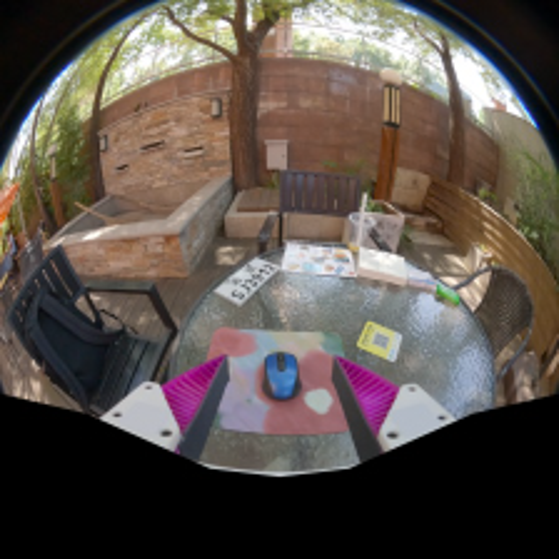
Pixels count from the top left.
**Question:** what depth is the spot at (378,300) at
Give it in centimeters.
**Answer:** 51cm

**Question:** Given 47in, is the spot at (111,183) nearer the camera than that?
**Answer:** No

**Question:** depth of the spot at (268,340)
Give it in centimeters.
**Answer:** 41cm

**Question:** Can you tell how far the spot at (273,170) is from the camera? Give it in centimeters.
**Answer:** 306cm

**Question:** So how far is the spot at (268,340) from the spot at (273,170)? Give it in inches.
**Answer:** 125in

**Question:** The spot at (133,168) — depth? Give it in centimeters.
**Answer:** 269cm

